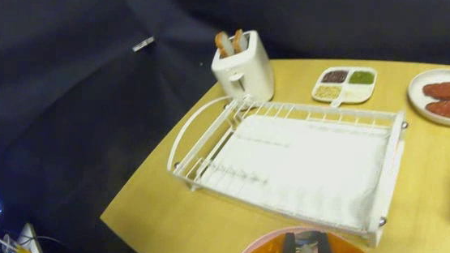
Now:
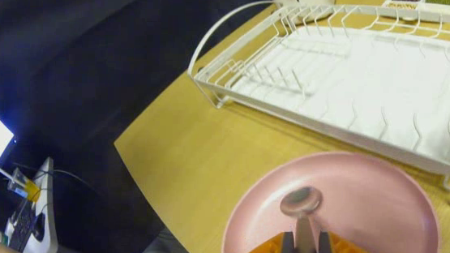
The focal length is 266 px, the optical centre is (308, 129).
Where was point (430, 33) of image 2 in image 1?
[350, 123]
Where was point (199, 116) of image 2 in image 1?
[176, 197]
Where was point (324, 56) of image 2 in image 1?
[270, 144]
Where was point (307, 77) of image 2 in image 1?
[260, 166]
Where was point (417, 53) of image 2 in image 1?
[341, 139]
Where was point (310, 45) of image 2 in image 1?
[258, 135]
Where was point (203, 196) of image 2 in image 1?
out of view
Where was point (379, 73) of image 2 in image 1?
[313, 159]
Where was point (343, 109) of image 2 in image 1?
[290, 191]
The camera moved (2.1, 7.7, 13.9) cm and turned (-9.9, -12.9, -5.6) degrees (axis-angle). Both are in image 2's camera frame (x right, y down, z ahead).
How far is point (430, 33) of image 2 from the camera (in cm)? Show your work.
Same point in image 1: (350, 123)
Lens distortion: too large to triangulate
Depth ≈ 38.8 cm
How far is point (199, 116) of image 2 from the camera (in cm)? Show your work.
Same point in image 1: (176, 197)
Lens distortion: too large to triangulate
Depth ≈ 44.5 cm
